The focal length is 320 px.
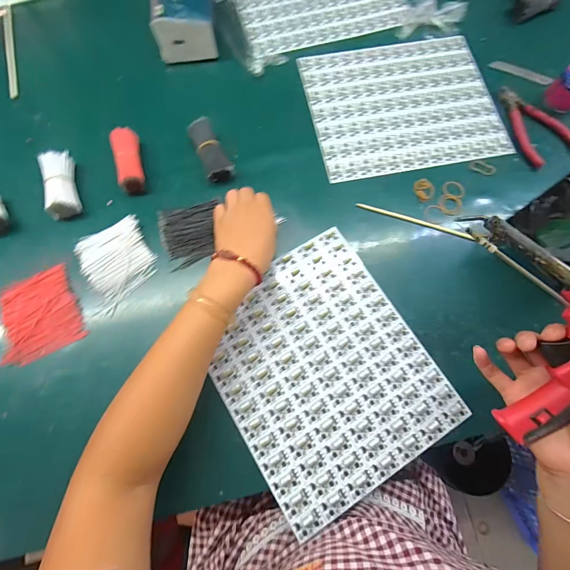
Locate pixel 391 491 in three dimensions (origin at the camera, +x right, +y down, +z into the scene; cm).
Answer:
(14.6, 28.4, 43.3)

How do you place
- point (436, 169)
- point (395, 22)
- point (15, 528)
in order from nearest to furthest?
point (15, 528) → point (436, 169) → point (395, 22)

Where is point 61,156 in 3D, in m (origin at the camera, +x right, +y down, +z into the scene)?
(-0.308, -0.177, 0.436)

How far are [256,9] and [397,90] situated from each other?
0.936 feet

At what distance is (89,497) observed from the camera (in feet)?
0.840

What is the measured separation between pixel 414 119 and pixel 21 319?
0.623 m

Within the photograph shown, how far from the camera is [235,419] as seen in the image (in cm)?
37.2

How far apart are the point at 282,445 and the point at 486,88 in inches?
24.57

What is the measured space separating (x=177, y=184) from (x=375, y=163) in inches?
11.74

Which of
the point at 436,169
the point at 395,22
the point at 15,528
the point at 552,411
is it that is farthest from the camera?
the point at 395,22

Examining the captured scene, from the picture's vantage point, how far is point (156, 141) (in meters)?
0.492

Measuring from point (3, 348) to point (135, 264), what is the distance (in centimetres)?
18.2

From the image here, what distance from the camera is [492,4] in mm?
558

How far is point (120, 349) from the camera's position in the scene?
408 millimetres

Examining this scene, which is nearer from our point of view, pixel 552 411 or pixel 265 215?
pixel 552 411

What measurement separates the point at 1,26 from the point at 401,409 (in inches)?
33.05

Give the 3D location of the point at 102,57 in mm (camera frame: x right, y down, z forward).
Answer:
(-302, -375, 521)

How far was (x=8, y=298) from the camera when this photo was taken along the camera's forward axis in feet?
1.334

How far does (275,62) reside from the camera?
0.518 meters

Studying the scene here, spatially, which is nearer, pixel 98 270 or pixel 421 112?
pixel 98 270

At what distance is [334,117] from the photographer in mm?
497

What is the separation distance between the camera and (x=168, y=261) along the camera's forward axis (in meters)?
0.429

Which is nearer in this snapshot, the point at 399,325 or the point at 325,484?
the point at 325,484
